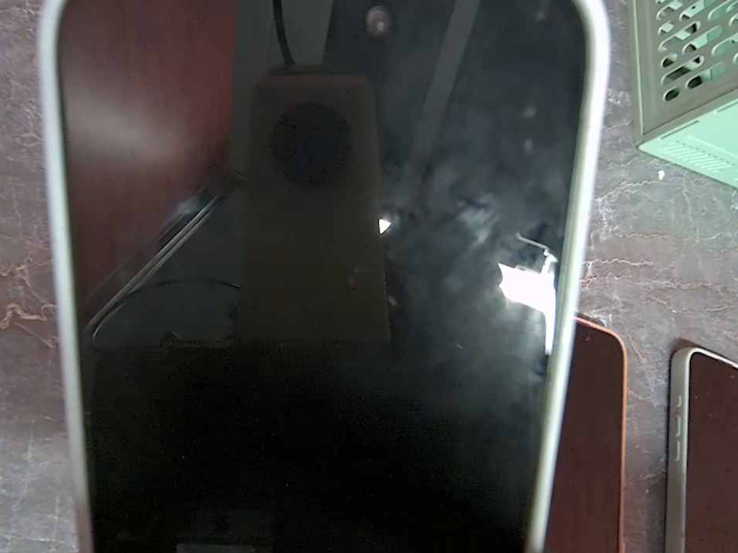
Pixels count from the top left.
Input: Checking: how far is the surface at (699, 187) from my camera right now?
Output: About 42.3 centimetres.
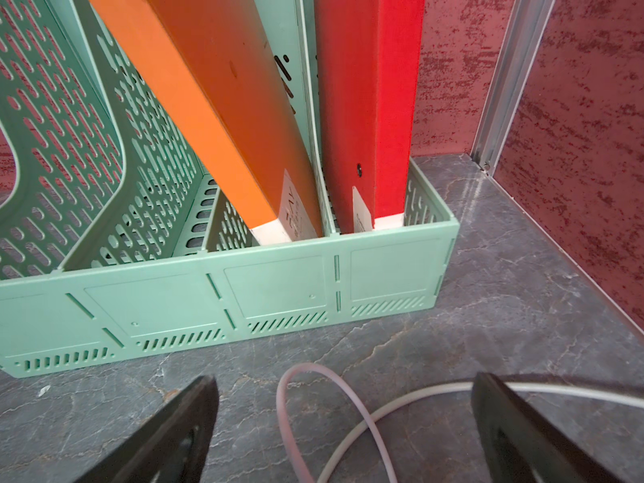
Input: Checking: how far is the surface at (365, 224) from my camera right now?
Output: About 18.6 centimetres.
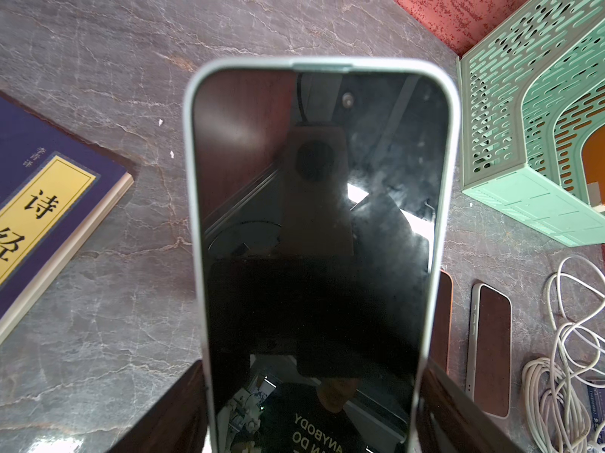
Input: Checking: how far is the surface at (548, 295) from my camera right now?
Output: About 42.4 centimetres.
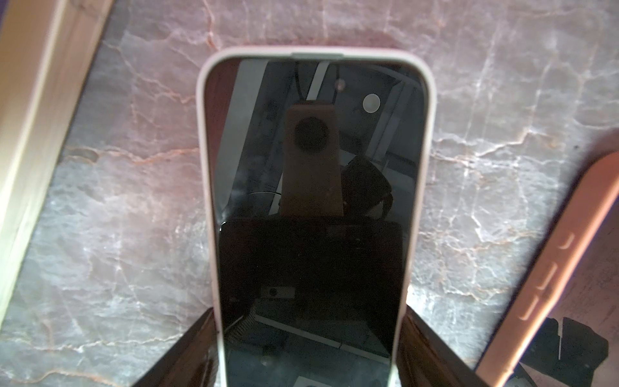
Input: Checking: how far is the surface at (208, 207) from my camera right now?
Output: About 8.1 centimetres.
